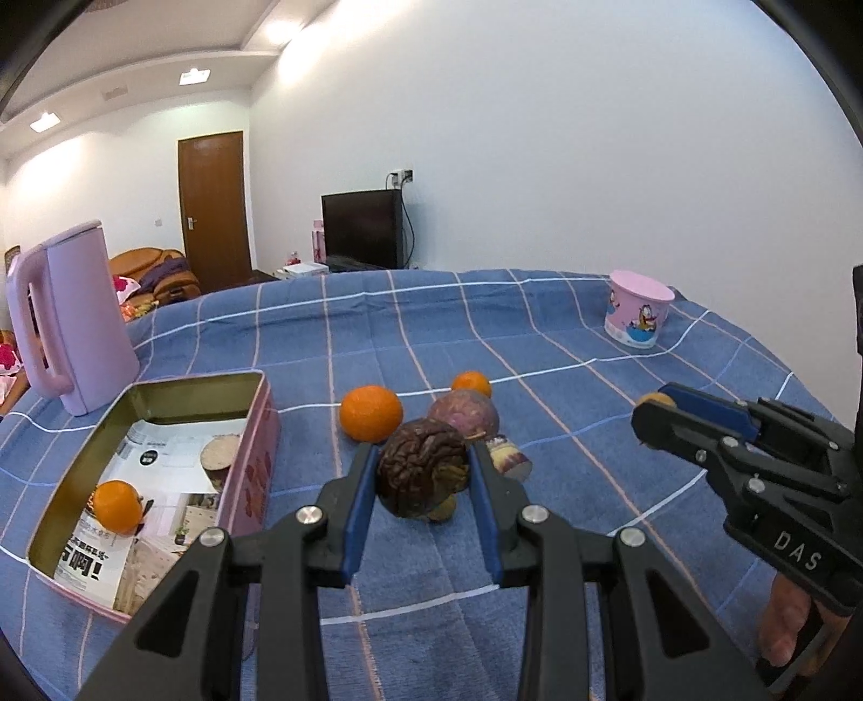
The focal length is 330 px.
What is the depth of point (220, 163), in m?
2.930
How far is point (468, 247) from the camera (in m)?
1.431
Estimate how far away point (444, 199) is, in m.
1.426
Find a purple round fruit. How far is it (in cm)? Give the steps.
Position in the image: (465, 410)
Opposite edges: (441, 397), (498, 430)
Size in the image = sqrt((498 - 441)^2 + (430 - 397)^2) = 66 px
Physical size: about 4.3 cm
Distance = focal length * physical size / size in the image = 330 * 4.3 / 66 = 21.5 cm
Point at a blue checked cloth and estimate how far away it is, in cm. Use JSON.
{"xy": [420, 626], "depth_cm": 11.8}
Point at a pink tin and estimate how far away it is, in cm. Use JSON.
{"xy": [636, 313], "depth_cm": 36.4}
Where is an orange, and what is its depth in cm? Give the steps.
Position in the image: (370, 412)
Opposite edges: (339, 414), (403, 414)
Size in the image = 403 - 339 = 64 px
Physical size: about 4.5 cm
Distance = focal length * physical size / size in the image = 330 * 4.5 / 64 = 23.2 cm
